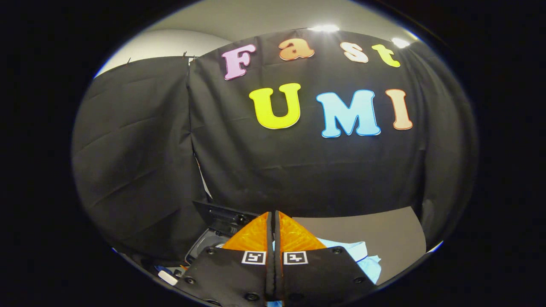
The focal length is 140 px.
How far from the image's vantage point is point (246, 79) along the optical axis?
747 millimetres

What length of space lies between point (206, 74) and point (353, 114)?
1.06 metres

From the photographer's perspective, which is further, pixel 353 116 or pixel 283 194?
pixel 283 194

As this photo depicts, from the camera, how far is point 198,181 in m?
0.86

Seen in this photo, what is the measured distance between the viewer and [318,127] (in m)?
0.74

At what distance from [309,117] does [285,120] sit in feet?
0.47

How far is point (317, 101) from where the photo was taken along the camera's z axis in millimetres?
701

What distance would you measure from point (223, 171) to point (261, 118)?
48.2 centimetres

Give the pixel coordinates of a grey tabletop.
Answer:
[384, 230]

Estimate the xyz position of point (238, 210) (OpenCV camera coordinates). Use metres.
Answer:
(-0.127, 0.207, 0.404)

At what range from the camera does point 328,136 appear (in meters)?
0.74

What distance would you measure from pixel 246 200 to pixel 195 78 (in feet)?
3.82

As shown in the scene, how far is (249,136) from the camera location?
822 millimetres

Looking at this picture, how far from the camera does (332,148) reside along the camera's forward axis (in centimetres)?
74.5

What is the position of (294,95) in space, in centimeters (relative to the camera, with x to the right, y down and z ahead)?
(10.0, -40.1, 72.6)

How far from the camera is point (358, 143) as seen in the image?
0.69 metres

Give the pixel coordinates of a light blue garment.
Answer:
(363, 258)

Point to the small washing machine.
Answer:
(204, 246)
